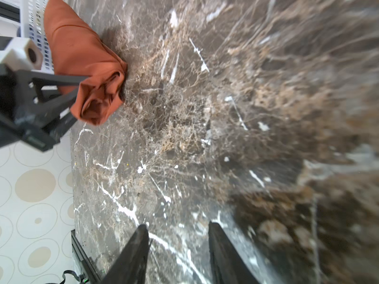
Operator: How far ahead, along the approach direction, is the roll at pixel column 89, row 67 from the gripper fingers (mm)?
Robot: 163 millimetres
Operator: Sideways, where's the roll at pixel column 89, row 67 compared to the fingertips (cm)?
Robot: left: 11.7 centimetres
